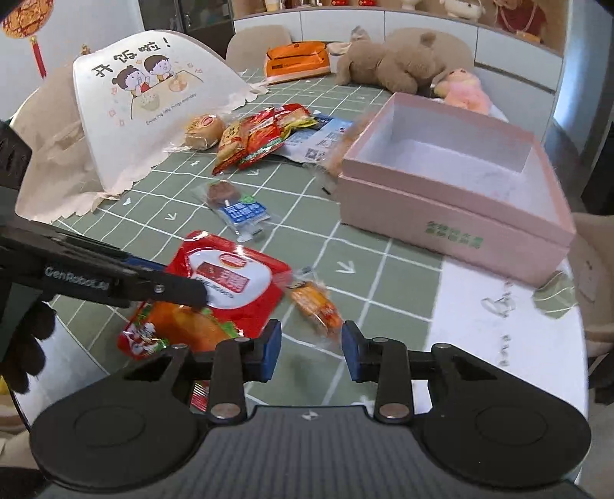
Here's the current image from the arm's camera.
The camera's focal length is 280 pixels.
Q: Do you have the small orange wrapped snack in sight?
A: Yes
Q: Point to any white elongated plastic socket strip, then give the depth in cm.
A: Not in view
Q: The red pouch located at (x=230, y=284) — depth, in cm? Just the number.
A: 20.8
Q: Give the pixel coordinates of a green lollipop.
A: Green lollipop not visible
Q: Is pixel (x=399, y=494) less than 7.1 cm out from the lens?
A: Yes
